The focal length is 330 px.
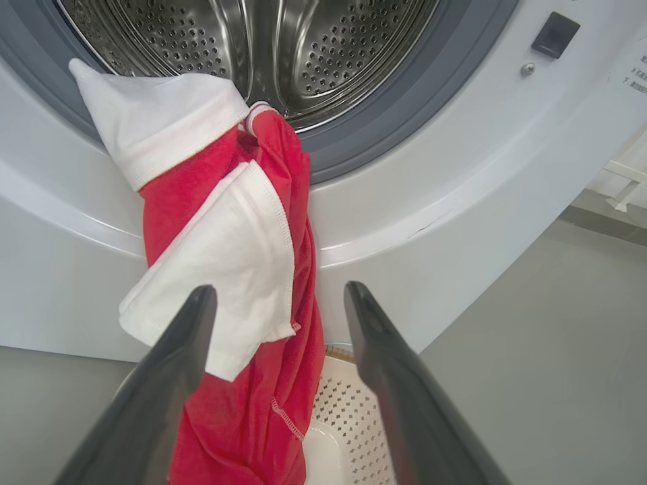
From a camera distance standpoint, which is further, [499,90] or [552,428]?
[552,428]

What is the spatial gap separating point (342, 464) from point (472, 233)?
0.318 meters

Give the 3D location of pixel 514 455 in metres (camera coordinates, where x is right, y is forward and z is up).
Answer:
(0.291, 0.503, -0.325)

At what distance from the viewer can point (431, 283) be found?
328mm

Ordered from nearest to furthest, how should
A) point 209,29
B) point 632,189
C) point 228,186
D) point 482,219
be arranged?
point 228,186
point 482,219
point 209,29
point 632,189

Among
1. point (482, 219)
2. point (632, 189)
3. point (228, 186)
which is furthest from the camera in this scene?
point (632, 189)

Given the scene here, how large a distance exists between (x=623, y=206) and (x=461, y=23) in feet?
5.108

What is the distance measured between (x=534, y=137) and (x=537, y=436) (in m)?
0.535

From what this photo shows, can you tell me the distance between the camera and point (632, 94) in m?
0.223

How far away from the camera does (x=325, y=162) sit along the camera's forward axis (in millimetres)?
253

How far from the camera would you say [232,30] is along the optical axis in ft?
1.574

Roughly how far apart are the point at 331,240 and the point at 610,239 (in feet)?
4.851

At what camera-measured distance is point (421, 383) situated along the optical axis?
6.9 centimetres

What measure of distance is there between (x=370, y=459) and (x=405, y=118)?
359 mm

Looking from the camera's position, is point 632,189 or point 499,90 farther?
point 632,189

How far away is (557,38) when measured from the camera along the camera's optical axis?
0.688ft

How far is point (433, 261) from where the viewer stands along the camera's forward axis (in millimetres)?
308

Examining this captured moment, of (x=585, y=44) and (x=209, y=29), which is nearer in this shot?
(x=585, y=44)

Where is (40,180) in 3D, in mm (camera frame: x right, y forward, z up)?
(-216, 229, 49)

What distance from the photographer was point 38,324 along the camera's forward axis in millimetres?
316

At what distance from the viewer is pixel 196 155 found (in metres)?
0.207

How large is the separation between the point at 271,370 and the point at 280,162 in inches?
7.53

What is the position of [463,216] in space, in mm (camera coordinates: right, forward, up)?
(112, 277, 21)
